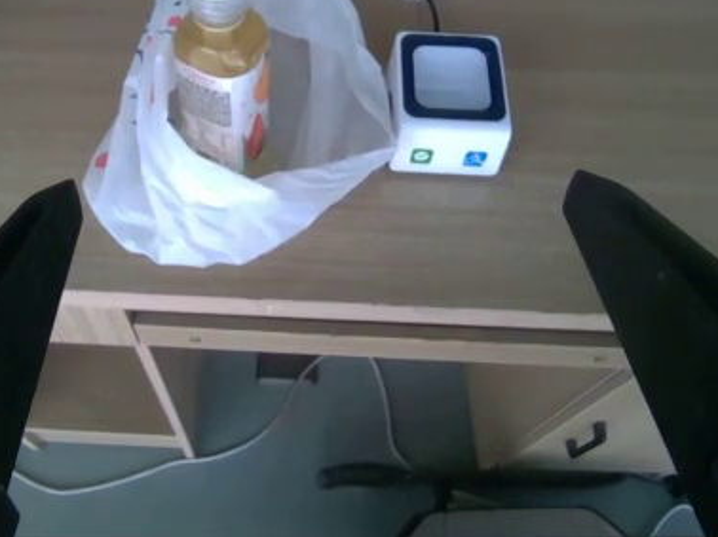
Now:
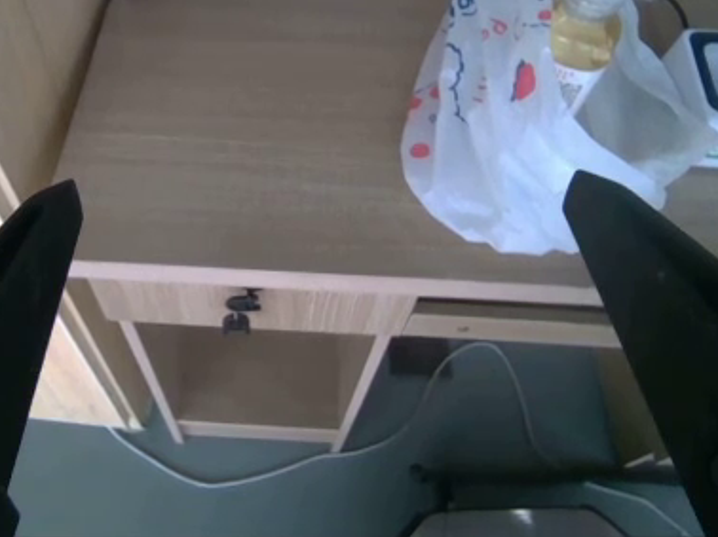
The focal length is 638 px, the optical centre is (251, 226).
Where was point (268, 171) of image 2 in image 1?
out of view
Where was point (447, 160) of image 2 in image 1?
[116, 170]
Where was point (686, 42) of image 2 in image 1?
[398, 45]
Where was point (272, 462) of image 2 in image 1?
[126, 467]
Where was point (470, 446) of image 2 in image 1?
[328, 451]
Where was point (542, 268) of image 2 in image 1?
[216, 280]
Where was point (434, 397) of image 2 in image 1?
[297, 401]
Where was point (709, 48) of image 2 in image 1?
[420, 51]
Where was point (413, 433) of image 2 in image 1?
[271, 438]
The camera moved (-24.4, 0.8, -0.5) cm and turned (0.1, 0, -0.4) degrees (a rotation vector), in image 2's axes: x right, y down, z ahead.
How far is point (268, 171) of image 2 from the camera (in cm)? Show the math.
In image 1: out of view, so can't triangulate
Depth by eye ≈ 52.4 cm
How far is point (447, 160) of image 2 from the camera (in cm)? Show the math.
In image 1: (116, 170)
Lens distortion: small
With the camera's turn undone = (116, 170) rotated by (-0.1, 0, 0.4) degrees = (116, 170)
Disparity in x = 116 − 447 = -331 px
Pixels from centre = 116 − 251 = -135 px
Depth = (focal length × move right − pixels from centre × move ahead) / disparity = (638 × (-24.4) − (-135) × (-0.5)) / (-331) = (-15567.2 − 67.5) / (-331) = -15634.7 / (-331) = 47.2 cm
